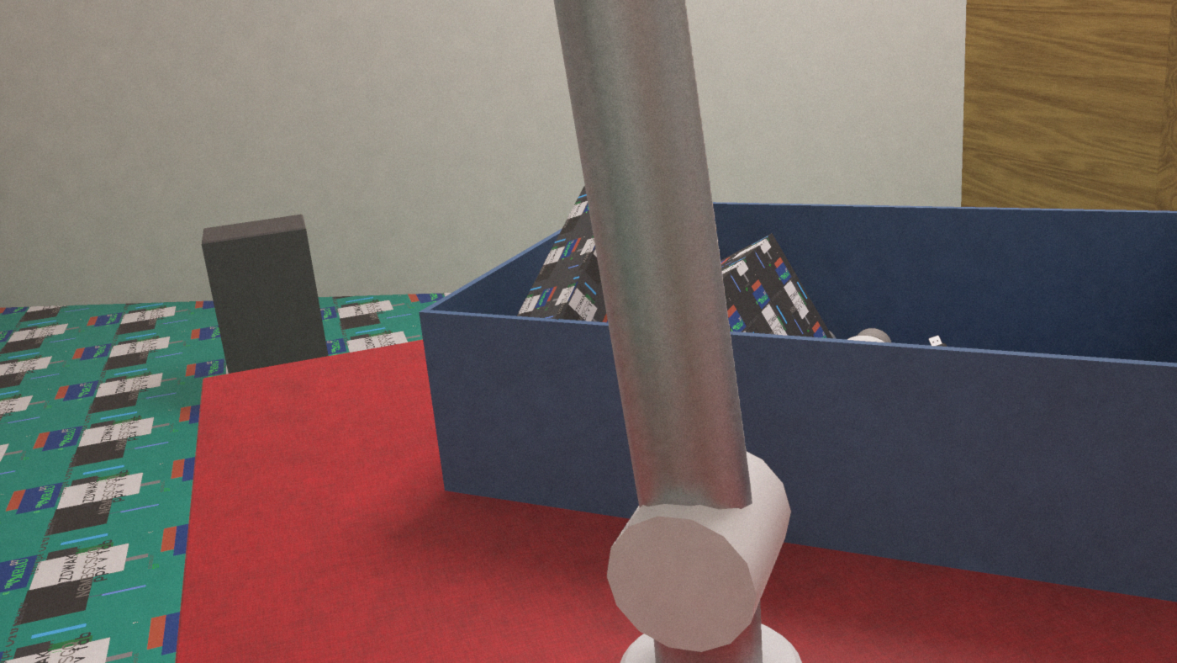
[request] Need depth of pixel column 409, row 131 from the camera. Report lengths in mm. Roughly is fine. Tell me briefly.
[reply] Looking through the camera, pixel column 409, row 131 is about 3897mm away.
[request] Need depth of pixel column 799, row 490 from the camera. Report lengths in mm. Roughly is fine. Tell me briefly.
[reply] Looking through the camera, pixel column 799, row 490 is about 847mm away.
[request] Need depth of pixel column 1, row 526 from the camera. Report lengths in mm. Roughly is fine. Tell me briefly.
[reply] Looking through the camera, pixel column 1, row 526 is about 2615mm away.
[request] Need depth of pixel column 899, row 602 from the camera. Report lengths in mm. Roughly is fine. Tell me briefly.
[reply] Looking through the camera, pixel column 899, row 602 is about 780mm away.
